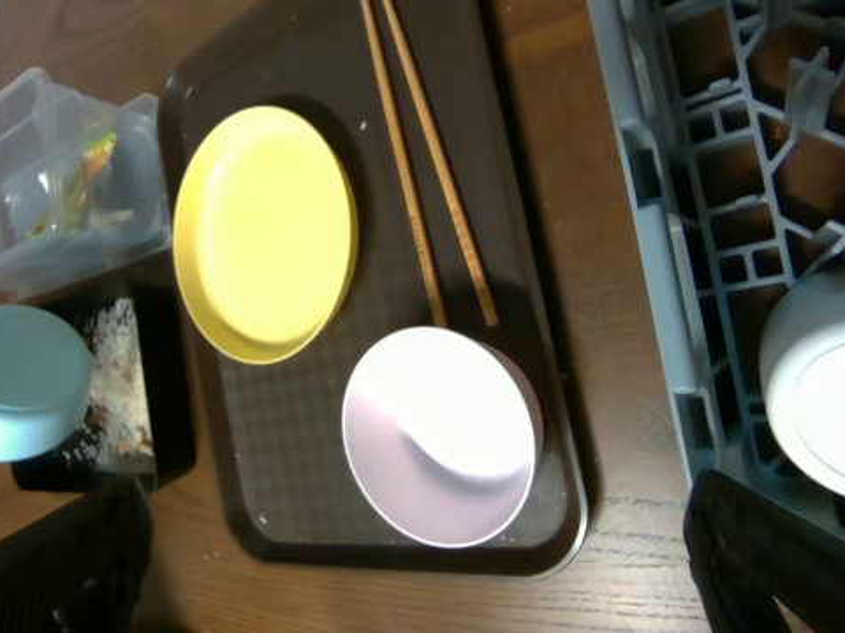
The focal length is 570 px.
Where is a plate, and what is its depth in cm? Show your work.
Position in the image: (264, 222)
Edges: (265, 106), (265, 363)
Size in pixels = 363 - 106 = 257 px
Actual size ≈ 18.4 cm
Distance from the camera = focal length * actual size / size in pixels = 570 * 18.4 / 257 = 40.8 cm
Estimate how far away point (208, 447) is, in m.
0.486
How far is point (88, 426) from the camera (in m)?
0.587
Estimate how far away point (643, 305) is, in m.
0.291
